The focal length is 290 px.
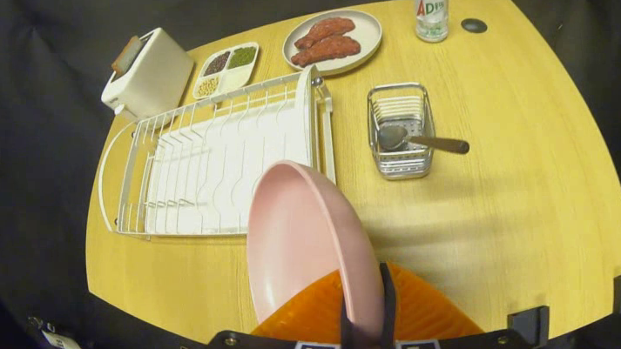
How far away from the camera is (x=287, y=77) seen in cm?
40.2

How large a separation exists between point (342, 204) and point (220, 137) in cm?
41.6

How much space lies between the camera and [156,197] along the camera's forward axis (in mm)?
503

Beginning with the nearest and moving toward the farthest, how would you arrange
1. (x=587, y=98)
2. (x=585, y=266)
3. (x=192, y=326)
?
(x=585, y=266), (x=192, y=326), (x=587, y=98)

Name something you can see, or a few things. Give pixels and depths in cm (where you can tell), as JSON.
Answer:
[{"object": "white wire dish rack", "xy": [213, 165]}, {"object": "yellow wooden table", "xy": [500, 213], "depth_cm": 29.7}, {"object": "small bottle", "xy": [432, 0], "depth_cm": 33.6}, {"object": "white toaster", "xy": [146, 74], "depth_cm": 49.3}, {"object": "pink plate", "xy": [295, 240], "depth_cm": 22.6}, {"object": "small wire basket", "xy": [401, 130]}]

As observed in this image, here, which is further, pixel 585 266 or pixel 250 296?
pixel 250 296

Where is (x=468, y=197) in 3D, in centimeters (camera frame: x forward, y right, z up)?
(32.1, 19.7, -3.8)

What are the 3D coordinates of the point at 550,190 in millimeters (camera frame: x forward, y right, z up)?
(278, 310, -31)

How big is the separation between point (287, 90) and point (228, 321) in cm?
45.3

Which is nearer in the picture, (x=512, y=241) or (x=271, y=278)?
(x=271, y=278)

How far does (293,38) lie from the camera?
0.534 m

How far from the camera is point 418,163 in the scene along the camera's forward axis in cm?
32.6

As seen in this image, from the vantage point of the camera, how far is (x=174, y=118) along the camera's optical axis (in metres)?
0.587

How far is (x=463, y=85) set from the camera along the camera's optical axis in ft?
1.249

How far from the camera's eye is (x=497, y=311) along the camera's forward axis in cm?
25.0

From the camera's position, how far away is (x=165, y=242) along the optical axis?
18.40 inches

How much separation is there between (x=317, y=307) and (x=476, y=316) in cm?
28.0

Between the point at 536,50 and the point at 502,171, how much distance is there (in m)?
0.305
